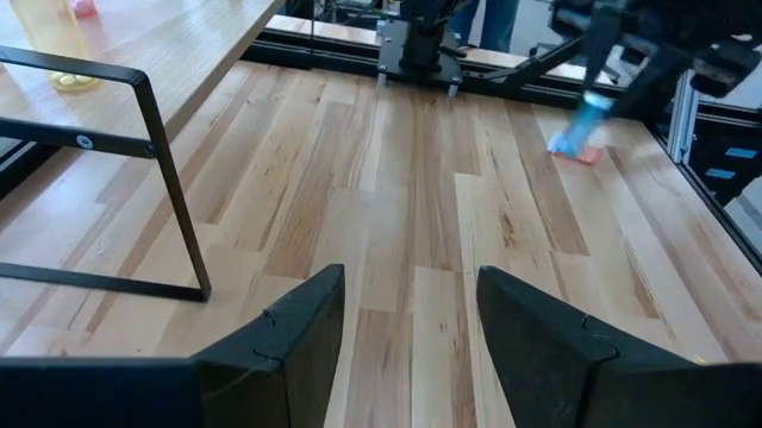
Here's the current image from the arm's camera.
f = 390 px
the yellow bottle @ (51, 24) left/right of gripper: left
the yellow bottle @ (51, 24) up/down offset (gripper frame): up 3.2 inches
